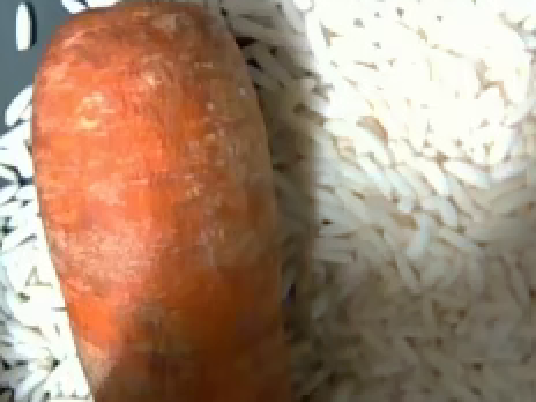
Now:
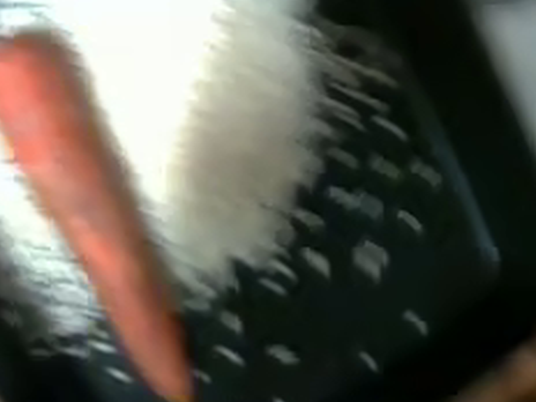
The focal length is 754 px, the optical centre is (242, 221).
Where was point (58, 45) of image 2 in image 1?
[275, 38]
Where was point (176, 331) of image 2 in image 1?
out of view
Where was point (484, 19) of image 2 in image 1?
out of view
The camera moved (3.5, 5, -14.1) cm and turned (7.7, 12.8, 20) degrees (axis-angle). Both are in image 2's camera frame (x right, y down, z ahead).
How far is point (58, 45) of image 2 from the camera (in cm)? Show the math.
Match in image 1: (275, 38)
Lens distortion: small
Corrected for the turn = (275, 38) rotated by (-7.7, -12.8, -20) degrees = (62, 167)
Parallax in y = 167 − 45 = 122 px
Pixels from centre = 167 − 221 = -54 px
Depth = (focal length × move down − pixels from centre × move ahead) ÷ parallax = (754 × 5 − (-54) × (-14.1)) ÷ 122 = (3770 − 761.4) ÷ 122 = 3008.6 ÷ 122 = 24.7 cm
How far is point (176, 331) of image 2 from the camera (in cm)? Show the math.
Match in image 1: out of view, so can't triangulate
Depth ≈ 25.7 cm
